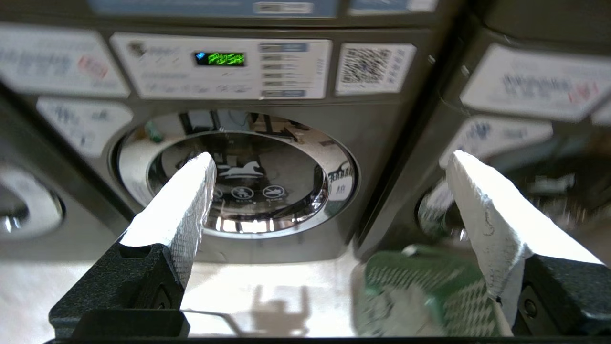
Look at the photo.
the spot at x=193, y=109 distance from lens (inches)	20.2
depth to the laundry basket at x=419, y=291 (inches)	43.6
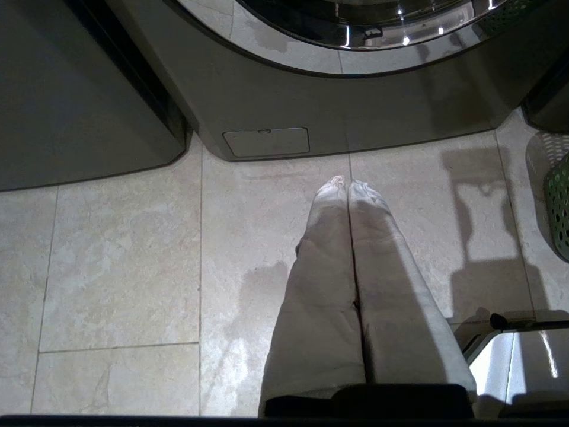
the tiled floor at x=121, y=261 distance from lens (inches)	34.6
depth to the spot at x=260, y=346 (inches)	31.2
